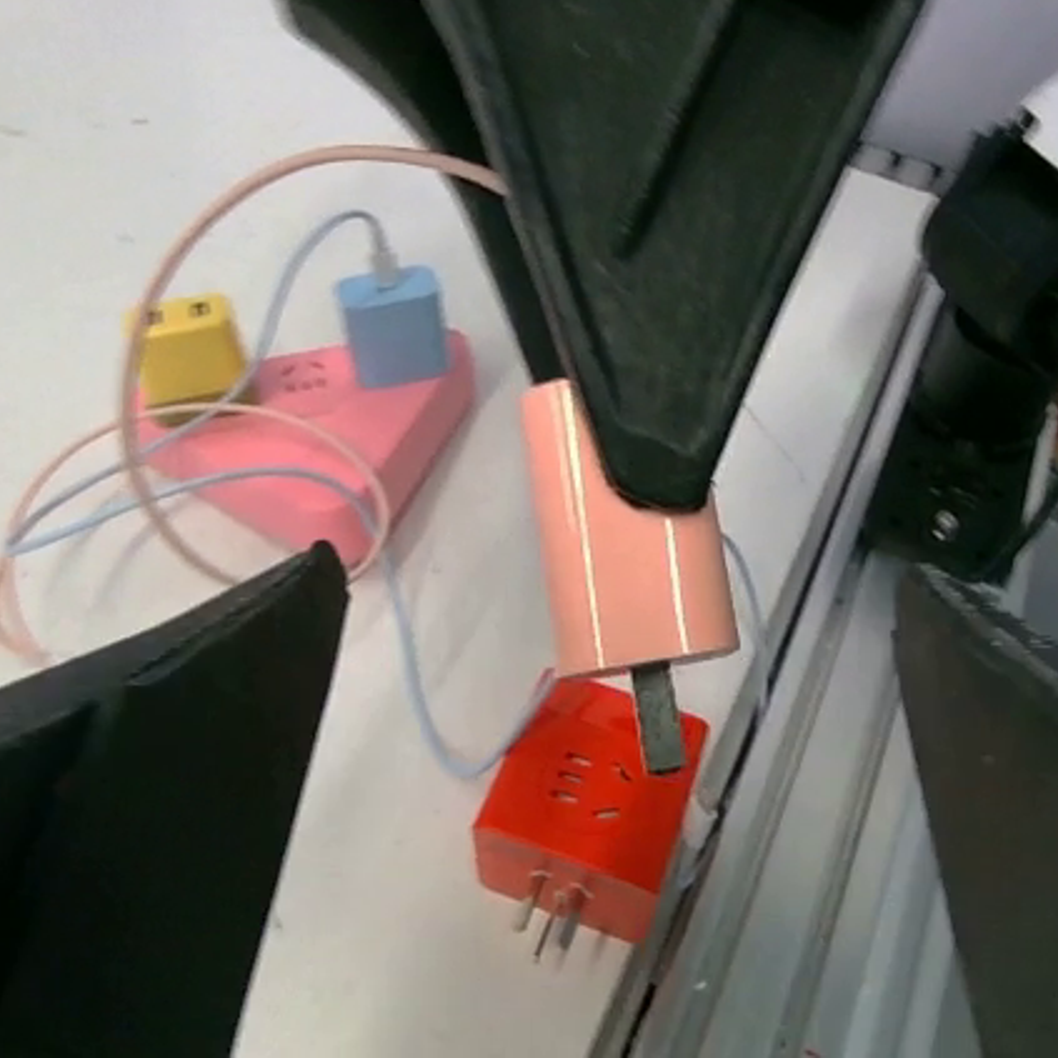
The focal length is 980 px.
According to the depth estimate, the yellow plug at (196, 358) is 392 mm from the camera.
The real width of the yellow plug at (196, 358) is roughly 36 mm.
